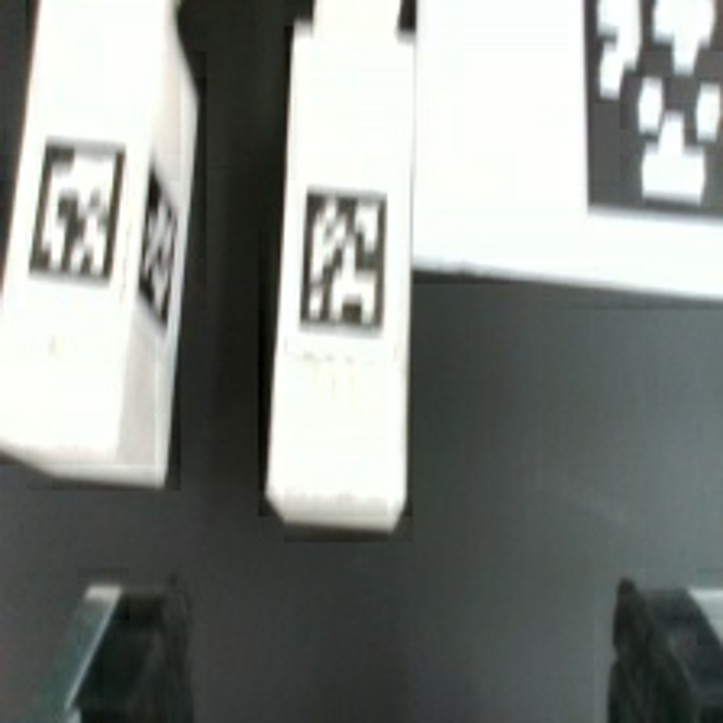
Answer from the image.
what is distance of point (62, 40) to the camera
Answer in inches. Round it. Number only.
4
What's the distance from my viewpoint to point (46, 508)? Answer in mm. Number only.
138
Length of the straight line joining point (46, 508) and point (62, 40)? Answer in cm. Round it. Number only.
7
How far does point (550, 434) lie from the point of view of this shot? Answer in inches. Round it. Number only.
6
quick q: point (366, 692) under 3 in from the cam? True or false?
False.
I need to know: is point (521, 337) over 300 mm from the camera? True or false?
False.
